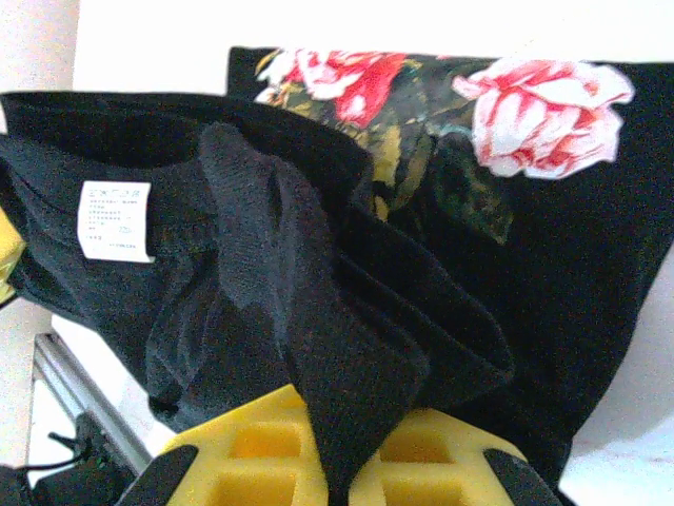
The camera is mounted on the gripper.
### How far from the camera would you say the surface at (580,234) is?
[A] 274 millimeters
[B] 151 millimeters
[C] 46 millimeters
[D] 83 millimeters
B

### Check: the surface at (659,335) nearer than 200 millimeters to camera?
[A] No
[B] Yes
B

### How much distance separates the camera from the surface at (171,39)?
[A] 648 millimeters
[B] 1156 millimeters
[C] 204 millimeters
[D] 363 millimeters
D

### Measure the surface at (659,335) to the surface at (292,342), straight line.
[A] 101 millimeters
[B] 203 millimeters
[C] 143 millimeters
C

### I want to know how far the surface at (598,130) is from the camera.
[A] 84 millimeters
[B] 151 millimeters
B

